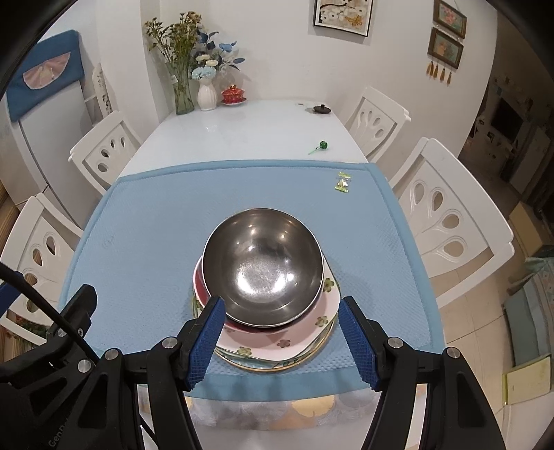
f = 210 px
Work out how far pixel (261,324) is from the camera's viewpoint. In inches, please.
7.2 inches

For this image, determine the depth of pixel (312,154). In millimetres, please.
555 millimetres

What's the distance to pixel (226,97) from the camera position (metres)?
0.773 metres

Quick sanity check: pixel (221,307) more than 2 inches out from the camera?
Yes

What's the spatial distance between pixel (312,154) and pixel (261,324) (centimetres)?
50.4 centimetres

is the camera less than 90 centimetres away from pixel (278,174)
Yes

